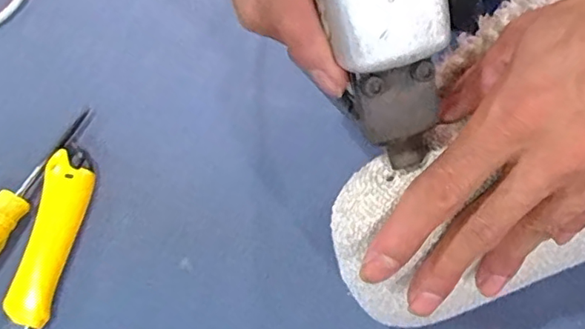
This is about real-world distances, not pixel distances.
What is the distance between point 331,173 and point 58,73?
0.265 meters

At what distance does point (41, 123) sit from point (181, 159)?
0.424 ft

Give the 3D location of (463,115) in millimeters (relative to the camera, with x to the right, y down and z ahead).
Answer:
(75, -21, 245)

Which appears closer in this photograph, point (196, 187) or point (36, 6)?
point (196, 187)

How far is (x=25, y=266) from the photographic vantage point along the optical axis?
417 millimetres

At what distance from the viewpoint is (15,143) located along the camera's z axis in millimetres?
478

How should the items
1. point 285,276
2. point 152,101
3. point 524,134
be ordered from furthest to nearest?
point 152,101
point 285,276
point 524,134

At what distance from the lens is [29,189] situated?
44.7 centimetres

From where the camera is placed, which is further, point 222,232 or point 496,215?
point 222,232

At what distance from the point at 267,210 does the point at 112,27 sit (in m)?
0.246

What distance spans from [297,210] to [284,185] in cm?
2.4

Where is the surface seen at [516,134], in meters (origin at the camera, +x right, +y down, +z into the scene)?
(0.084, -0.011, 0.211)

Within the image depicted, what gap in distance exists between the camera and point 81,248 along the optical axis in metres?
0.428

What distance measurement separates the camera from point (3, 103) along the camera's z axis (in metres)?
0.503

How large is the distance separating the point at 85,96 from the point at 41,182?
85mm

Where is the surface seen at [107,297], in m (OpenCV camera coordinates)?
(-0.130, 0.094, 0.412)

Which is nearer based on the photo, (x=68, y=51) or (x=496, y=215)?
(x=496, y=215)

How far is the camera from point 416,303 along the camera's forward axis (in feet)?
0.851

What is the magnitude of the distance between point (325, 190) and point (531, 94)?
237 millimetres

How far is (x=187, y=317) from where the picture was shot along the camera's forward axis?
15.93 inches

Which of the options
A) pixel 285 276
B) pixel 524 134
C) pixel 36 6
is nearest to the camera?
pixel 524 134

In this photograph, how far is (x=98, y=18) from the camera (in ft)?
1.779

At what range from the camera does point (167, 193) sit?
444mm
